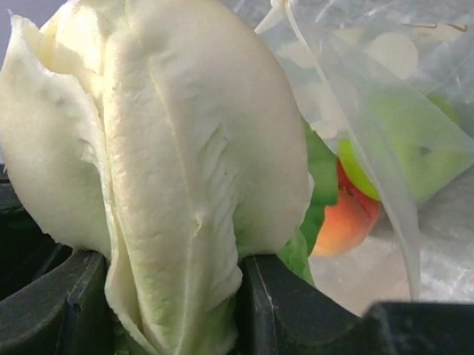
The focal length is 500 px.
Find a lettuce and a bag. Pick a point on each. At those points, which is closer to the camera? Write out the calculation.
Lettuce: pixel (152, 148), depth ≈ 9.4 cm
Bag: pixel (387, 122), depth ≈ 33.3 cm
Compare the depths: 9.4 < 33.3
Closer to the camera: lettuce
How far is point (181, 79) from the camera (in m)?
0.095
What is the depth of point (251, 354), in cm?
9.8
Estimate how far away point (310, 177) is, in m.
0.121
